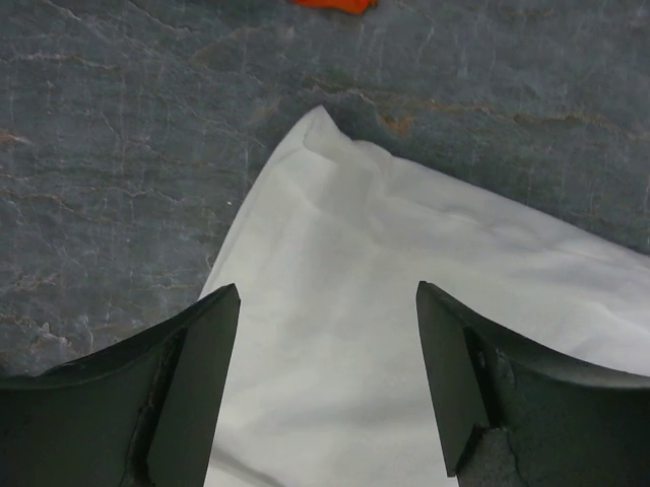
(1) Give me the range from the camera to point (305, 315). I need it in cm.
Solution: ~23.9 cm
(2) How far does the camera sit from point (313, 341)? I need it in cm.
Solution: ~23.9 cm
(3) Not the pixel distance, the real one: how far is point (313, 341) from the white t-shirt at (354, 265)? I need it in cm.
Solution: ~5.2 cm
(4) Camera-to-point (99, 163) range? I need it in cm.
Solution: ~23.6 cm
